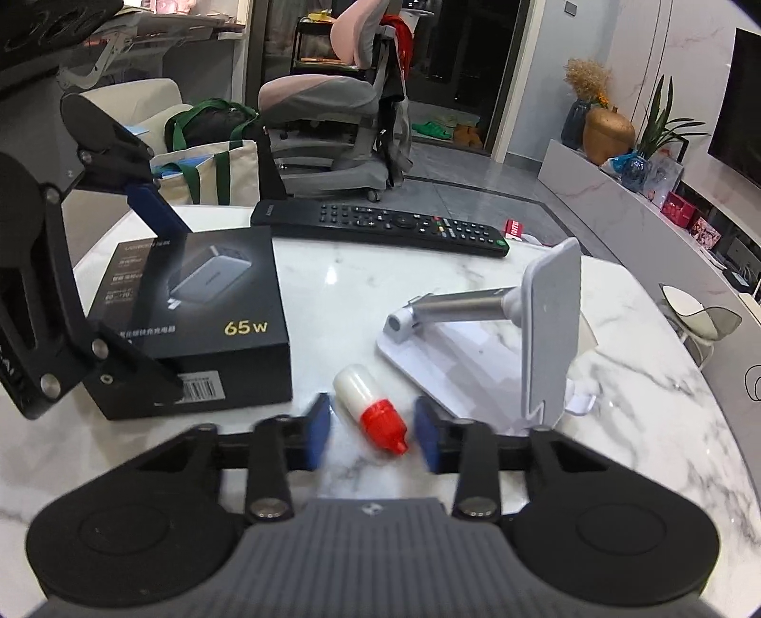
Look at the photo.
Query: Look at the red cap at (x=381, y=421): is the box at (x=196, y=301) to its left or its right in the photo?
Result: left
Query: Is the red cap at (x=381, y=421) narrow enough to fit in a gripper that opens to 3.7 centimeters? Return a boolean.
Result: True
Query: In the image, to move the red cap at (x=381, y=421) to the box at (x=196, y=301), is the direction down or up?
Result: up
